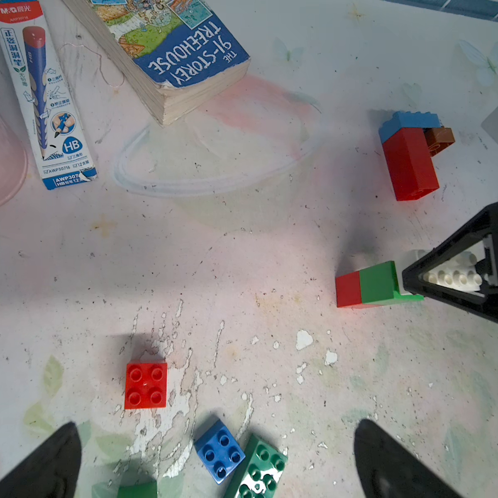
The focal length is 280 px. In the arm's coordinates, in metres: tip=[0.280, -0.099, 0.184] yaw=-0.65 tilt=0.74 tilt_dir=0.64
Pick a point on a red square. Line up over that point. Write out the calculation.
Red square: at (147, 376)
Where the gripper would land: (172, 369)
Gap right in the image: about -0.022 m
Gap up in the image: about -0.001 m
Image right, in the arm's axes = (cos(yaw), sin(yaw)) = (cos(-0.65), sin(-0.65)) = (0.796, -0.605)
Image up, in the arm's axes = (-sin(yaw), cos(yaw)) = (0.605, 0.796)
Move = gap right * image right + gap up * image up = -0.022 * (0.796, -0.605) + (-0.001) * (0.605, 0.796) = (-0.018, 0.013) m
Goal = tip + move = (0.280, -0.099) + (-0.018, 0.013) = (0.262, -0.086) m
Distance to move = sqrt((-0.018)^2 + 0.013^2) = 0.022 m
Lined up before the move (within 0.02 m)? 0.022 >= 0.02, so no
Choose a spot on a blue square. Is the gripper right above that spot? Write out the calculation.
Blue square: at (222, 455)
Where the gripper would land: (172, 369)
Gap right in the image: about 0.044 m
Gap up in the image: about -0.066 m
Image right, in the arm's axes = (cos(yaw), sin(yaw)) = (cos(-0.65), sin(-0.65)) = (0.796, -0.605)
Image up, in the arm's axes = (-sin(yaw), cos(yaw)) = (0.605, 0.796)
Move = gap right * image right + gap up * image up = 0.044 * (0.796, -0.605) + (-0.066) * (0.605, 0.796) = (-0.005, -0.079) m
Goal = tip + move = (0.280, -0.099) + (-0.005, -0.079) = (0.275, -0.178) m
Distance to move = sqrt((-0.005)^2 + (-0.079)^2) = 0.079 m
Lined up (within 0.02 m)? 0.079 >= 0.02, so no
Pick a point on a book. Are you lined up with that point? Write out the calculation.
Book: at (180, 57)
Where the gripper would land: (172, 369)
Gap right in the image: about -0.004 m
Gap up in the image: about 0.295 m
Image right, in the arm's axes = (cos(yaw), sin(yaw)) = (cos(-0.65), sin(-0.65)) = (0.796, -0.605)
Image up, in the arm's axes = (-sin(yaw), cos(yaw)) = (0.605, 0.796)
Move = gap right * image right + gap up * image up = -0.004 * (0.796, -0.605) + 0.295 * (0.605, 0.796) = (0.175, 0.237) m
Goal = tip + move = (0.280, -0.099) + (0.175, 0.237) = (0.455, 0.138) m
Distance to move = sqrt(0.175^2 + 0.237^2) = 0.295 m
Lined up (within 0.02 m)? 0.295 >= 0.02, so no
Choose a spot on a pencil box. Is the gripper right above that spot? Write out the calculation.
Pencil box: at (61, 151)
Where the gripper would land: (172, 369)
Gap right in the image: about -0.111 m
Gap up in the image: about 0.188 m
Image right, in the arm's axes = (cos(yaw), sin(yaw)) = (cos(-0.65), sin(-0.65)) = (0.796, -0.605)
Image up, in the arm's axes = (-sin(yaw), cos(yaw)) = (0.605, 0.796)
Move = gap right * image right + gap up * image up = -0.111 * (0.796, -0.605) + 0.188 * (0.605, 0.796) = (0.025, 0.217) m
Goal = tip + move = (0.280, -0.099) + (0.025, 0.217) = (0.305, 0.118) m
Distance to move = sqrt(0.025^2 + 0.217^2) = 0.218 m
Lined up (within 0.02 m)? 0.218 >= 0.02, so no
